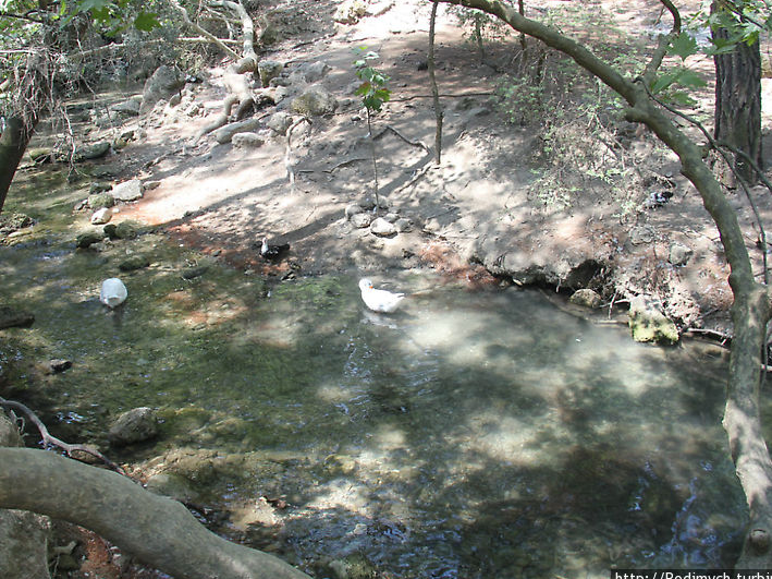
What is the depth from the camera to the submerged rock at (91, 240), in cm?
853.9
